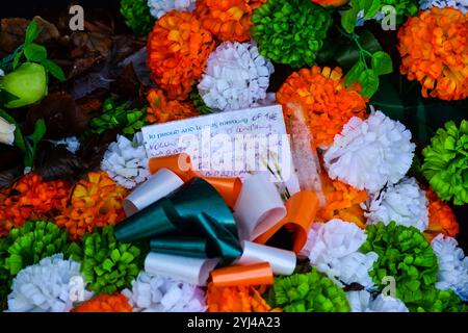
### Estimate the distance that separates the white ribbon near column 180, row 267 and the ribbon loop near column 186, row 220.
1.3 inches

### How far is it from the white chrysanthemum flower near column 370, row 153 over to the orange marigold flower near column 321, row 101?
1.9 inches

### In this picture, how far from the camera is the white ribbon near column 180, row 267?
24.4 inches

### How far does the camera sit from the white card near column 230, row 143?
27.3 inches

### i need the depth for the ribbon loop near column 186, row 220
25.1 inches

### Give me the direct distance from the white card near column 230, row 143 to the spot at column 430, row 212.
5.8 inches

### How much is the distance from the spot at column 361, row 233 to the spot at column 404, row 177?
2.9 inches

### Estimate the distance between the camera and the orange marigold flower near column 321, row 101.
26.9 inches

